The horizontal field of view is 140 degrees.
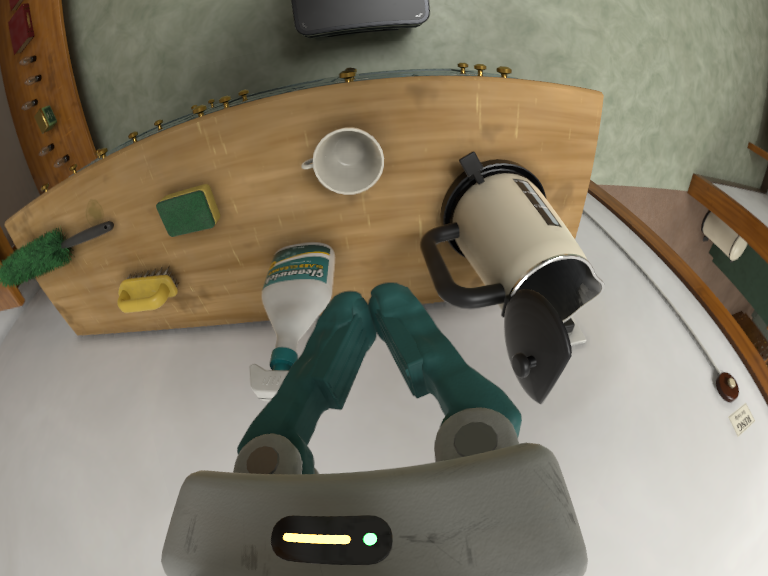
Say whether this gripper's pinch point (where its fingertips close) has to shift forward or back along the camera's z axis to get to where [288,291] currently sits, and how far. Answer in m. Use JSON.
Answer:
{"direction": "forward", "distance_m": 0.292}

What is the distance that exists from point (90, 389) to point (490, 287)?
0.865m

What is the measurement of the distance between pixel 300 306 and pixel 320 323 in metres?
0.305

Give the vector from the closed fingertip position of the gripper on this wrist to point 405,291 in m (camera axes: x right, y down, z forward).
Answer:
(0.012, -0.007, -0.014)

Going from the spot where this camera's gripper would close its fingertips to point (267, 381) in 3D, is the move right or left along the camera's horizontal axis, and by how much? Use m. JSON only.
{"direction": "left", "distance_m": 0.125}

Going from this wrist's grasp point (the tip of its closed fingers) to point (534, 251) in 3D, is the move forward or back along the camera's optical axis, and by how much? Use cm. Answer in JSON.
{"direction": "forward", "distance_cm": 18.3}

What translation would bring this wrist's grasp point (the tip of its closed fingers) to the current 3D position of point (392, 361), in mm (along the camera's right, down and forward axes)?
(19, 117, 405)

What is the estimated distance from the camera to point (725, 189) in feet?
3.669

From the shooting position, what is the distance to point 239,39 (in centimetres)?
83.4

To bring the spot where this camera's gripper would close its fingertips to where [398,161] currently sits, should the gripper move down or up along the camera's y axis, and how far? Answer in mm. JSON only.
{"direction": "up", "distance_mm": 189}

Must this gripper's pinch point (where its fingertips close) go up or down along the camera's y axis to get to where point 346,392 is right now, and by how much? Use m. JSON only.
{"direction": "down", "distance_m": 0.025}

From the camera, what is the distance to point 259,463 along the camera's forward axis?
0.210ft

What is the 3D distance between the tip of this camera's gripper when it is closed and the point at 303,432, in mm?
56

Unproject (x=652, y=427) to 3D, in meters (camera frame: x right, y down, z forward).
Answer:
(0.445, 0.231, 0.351)

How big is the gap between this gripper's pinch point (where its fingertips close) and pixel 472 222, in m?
0.317

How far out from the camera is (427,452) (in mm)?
400

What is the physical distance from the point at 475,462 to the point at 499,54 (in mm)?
1373

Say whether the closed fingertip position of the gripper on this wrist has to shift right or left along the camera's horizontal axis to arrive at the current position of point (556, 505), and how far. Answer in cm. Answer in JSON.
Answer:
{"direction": "right", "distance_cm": 2.8}

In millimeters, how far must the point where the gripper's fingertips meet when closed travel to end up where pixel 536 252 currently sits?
249

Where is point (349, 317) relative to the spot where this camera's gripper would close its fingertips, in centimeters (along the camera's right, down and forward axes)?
(-0.7, 0.2, -1.8)
